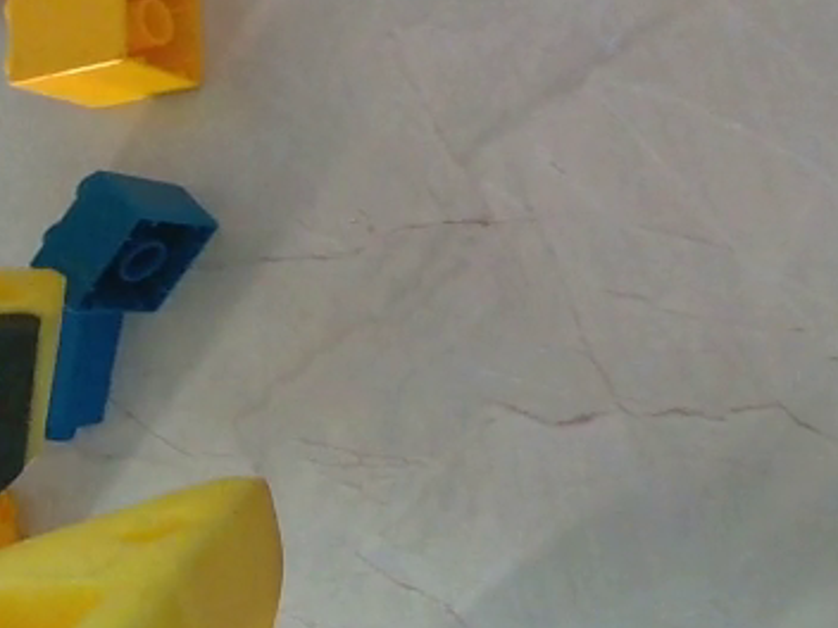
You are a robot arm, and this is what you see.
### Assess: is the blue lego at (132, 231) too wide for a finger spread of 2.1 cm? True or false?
True.

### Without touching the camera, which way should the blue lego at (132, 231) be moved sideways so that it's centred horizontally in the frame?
Right.

